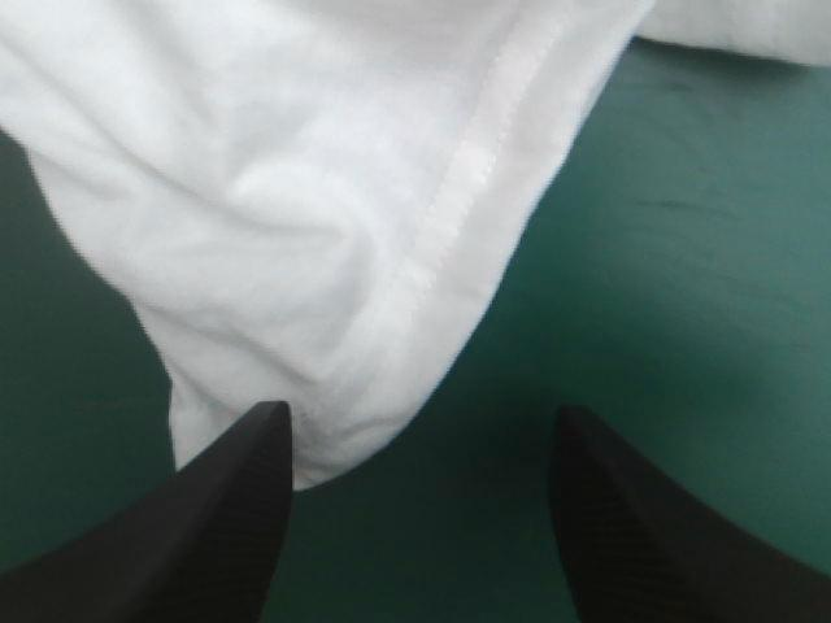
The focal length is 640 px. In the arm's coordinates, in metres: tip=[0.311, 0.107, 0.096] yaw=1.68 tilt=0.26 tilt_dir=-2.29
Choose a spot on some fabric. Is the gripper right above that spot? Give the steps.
Fabric: at (304, 181)
Where the gripper would land: (431, 424)
Gap right in the picture ≈ -0.025 m
Gap up in the picture ≈ 0.050 m
Picture right, in the arm's axes = (cos(yaw), sin(yaw)) = (cos(1.68), sin(1.68)) = (-0.109, 0.994)
Picture up, in the arm's axes = (-sin(yaw), cos(yaw)) = (-0.994, -0.109)
Move = gap right * picture right + gap up * picture up = -0.025 * (-0.109, 0.994) + 0.050 * (-0.994, -0.109) = (-0.047, -0.030) m
Goal = tip + move = (0.311, 0.107) + (-0.047, -0.030) = (0.264, 0.077) m
Distance to move = sqrt((-0.047)^2 + (-0.030)^2) = 0.056 m
Lined up (within 0.02 m)? 0.056 >= 0.02, so no
